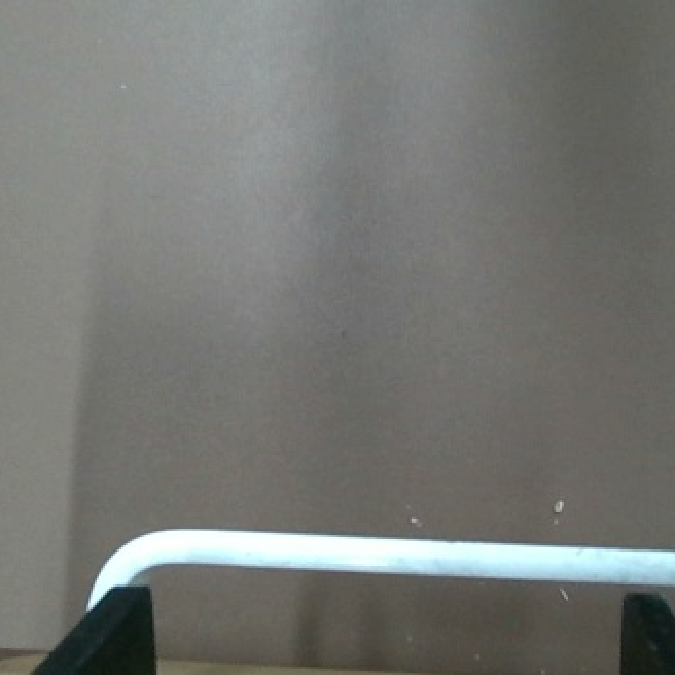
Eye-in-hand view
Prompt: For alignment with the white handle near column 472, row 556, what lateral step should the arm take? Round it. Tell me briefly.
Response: Should be 2cm to the right.

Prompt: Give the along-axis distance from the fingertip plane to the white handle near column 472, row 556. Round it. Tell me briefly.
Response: Approx. 4cm.

